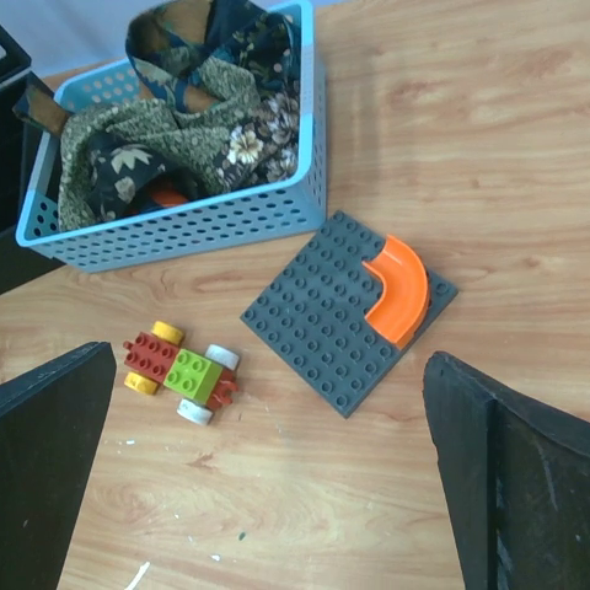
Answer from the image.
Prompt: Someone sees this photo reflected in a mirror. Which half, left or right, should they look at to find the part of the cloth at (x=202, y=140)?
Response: right

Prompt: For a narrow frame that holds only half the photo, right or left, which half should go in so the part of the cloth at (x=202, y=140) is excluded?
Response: right

